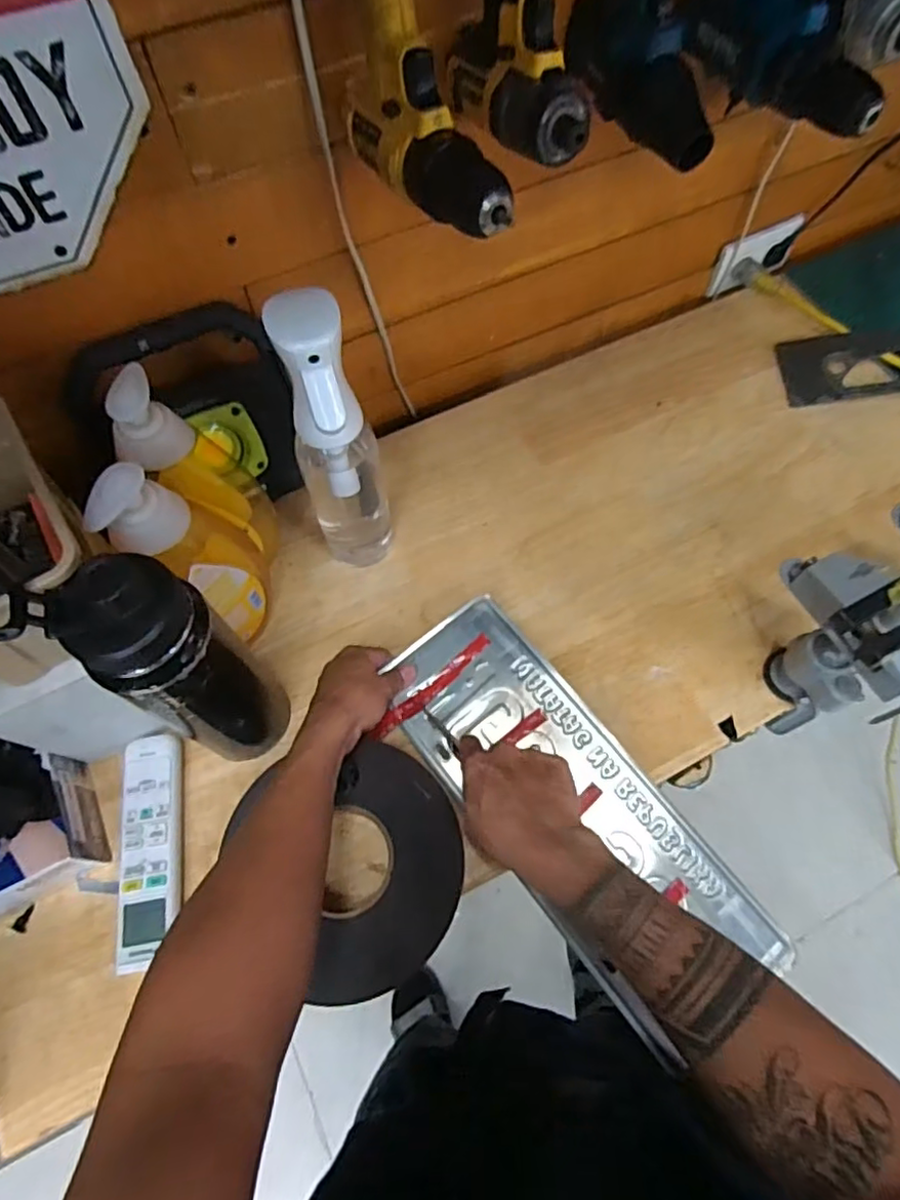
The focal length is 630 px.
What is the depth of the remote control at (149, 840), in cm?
51.3
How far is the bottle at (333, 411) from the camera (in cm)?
51.6
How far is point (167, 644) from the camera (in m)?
0.408
